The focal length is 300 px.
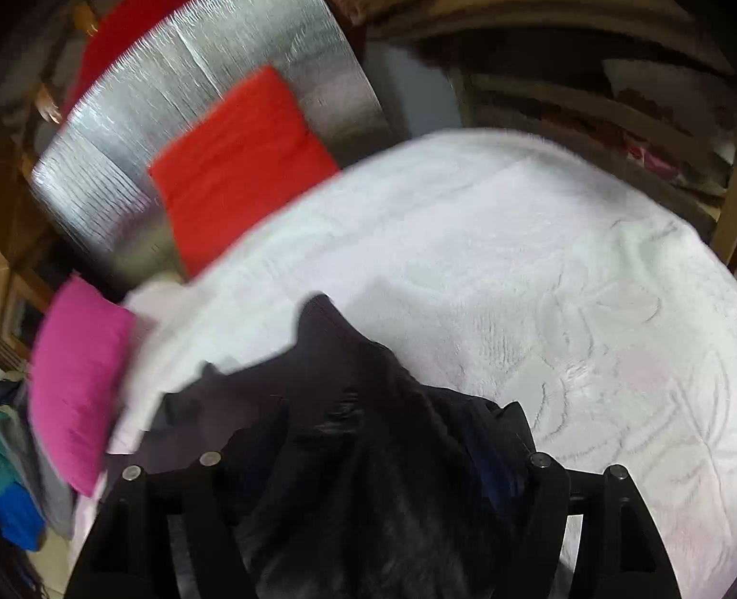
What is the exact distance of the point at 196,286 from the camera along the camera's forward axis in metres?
0.46

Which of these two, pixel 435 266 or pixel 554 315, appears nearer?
pixel 554 315

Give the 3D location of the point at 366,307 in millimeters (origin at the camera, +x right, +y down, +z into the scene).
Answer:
(-2, 7, 258)

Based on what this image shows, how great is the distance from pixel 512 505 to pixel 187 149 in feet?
2.66

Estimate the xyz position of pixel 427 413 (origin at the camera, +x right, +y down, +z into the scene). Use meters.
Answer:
(0.026, 0.049, 0.119)

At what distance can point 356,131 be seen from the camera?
0.68 m

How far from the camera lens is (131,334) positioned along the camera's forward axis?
0.33 metres

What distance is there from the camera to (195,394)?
253 millimetres

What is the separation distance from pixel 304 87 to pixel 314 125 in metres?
0.11

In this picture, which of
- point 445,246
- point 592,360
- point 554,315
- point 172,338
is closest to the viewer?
point 592,360

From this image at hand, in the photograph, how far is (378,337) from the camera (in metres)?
0.23

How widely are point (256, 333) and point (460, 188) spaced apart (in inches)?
10.99

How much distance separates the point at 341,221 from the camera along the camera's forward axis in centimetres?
37.1

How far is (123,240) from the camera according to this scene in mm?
682

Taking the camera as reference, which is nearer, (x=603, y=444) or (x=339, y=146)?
(x=603, y=444)

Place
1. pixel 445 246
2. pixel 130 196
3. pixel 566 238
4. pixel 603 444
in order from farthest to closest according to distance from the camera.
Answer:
pixel 130 196
pixel 445 246
pixel 566 238
pixel 603 444

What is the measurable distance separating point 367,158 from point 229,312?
57.7 cm

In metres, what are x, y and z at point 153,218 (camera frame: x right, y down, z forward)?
(-0.648, -0.257, 0.691)

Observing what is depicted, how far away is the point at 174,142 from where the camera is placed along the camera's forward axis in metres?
0.56

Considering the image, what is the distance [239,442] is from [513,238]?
249mm

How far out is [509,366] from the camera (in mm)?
174

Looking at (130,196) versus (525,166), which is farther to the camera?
(130,196)

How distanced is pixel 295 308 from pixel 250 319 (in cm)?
6.6
